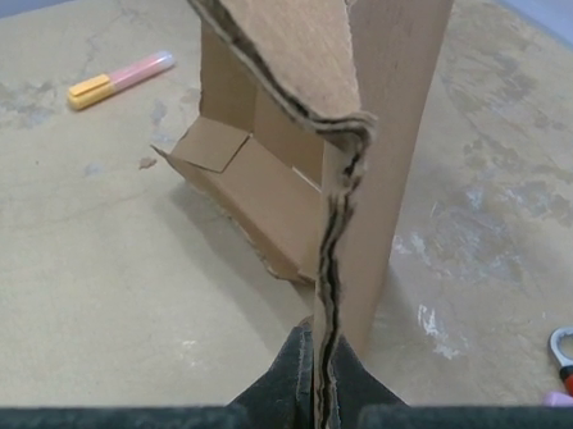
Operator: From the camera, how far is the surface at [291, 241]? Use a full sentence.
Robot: The surface at [291, 241] has a depth from the camera of 0.428 metres.
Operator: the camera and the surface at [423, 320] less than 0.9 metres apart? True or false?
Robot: True.
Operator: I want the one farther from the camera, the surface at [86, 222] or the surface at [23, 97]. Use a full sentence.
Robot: Depth comparison of the surface at [86, 222] and the surface at [23, 97]: the farther is the surface at [23, 97].
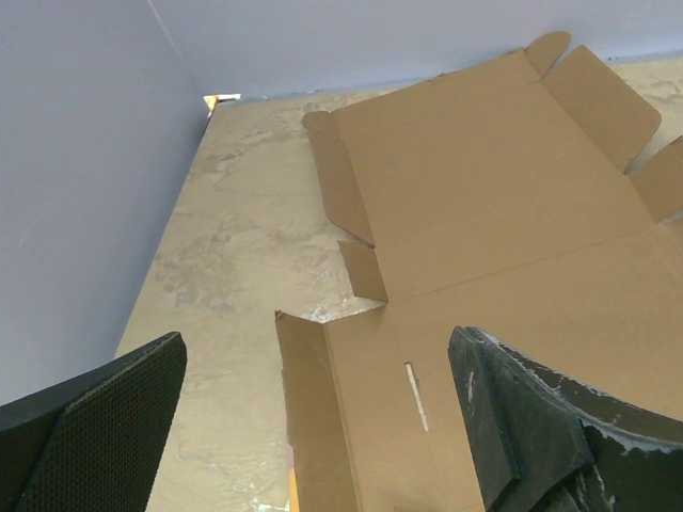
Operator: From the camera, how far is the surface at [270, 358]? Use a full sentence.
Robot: The surface at [270, 358] has a depth from the camera of 0.428 metres.
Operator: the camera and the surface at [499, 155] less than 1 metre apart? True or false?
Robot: True.
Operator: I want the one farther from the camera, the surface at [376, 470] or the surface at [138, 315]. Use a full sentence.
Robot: Depth comparison of the surface at [376, 470] and the surface at [138, 315]: the farther is the surface at [138, 315].
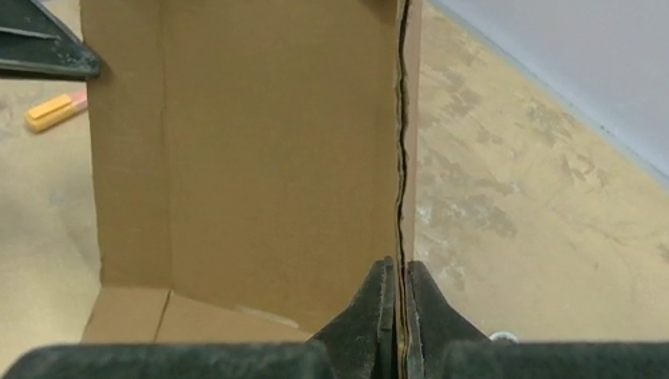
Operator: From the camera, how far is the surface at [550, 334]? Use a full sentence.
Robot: The surface at [550, 334] has a depth from the camera of 0.478 metres.
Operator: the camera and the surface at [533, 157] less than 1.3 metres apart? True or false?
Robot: True.
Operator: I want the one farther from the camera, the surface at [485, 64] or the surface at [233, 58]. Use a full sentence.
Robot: Depth comparison of the surface at [485, 64] and the surface at [233, 58]: the farther is the surface at [485, 64].
